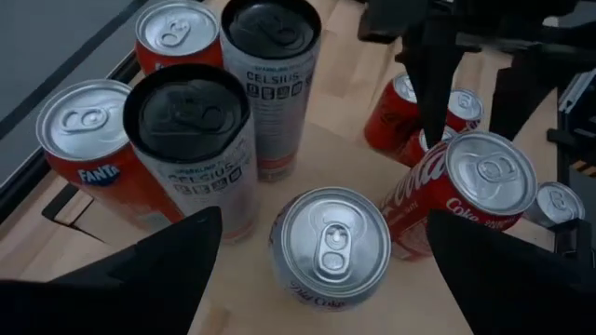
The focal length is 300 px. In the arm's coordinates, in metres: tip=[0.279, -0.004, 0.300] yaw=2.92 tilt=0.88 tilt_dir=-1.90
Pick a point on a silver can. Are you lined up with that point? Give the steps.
Silver can: at (328, 244)
Spot straight below the gripper: (311, 252)
Offset right in the image ≈ 0.008 m
Offset up in the image ≈ 0.004 m
Image right, in the arm's axes = (cos(yaw), sin(yaw)) = (cos(2.92), sin(2.92)) = (-0.976, 0.220)
Image up, in the arm's axes = (-sin(yaw), cos(yaw)) = (-0.220, -0.976)
Move = offset right · image right + offset up · image up = 0.008 · (-0.976, 0.220) + 0.004 · (-0.220, -0.976) = (-0.009, -0.002) m
New position = tip + move = (0.279, -0.004) + (-0.009, -0.002) = (0.270, -0.006) m
Distance to move = √((-0.009)² + (-0.002)²) = 0.009 m
Lined up (within 0.02 m)? 0.009 < 0.02, so yes
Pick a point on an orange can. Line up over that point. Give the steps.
Orange can: at (88, 148)
Spot straight below the gripper: (311, 252)
Offset right in the image ≈ -0.117 m
Offset up in the image ≈ 0.051 m
Image right, in the arm's axes = (cos(yaw), sin(yaw)) = (cos(2.92), sin(2.92)) = (-0.976, 0.220)
Image up, in the arm's axes = (-sin(yaw), cos(yaw)) = (-0.220, -0.976)
Move = offset right · image right + offset up · image up = -0.117 · (-0.976, 0.220) + 0.051 · (-0.220, -0.976) = (0.103, -0.076) m
New position = tip + move = (0.279, -0.004) + (0.103, -0.076) = (0.382, -0.080) m
Distance to move = √(0.103² + (-0.076)²) = 0.128 m
Lined up before moving (within 0.02 m)? 0.128 ≥ 0.02, so no
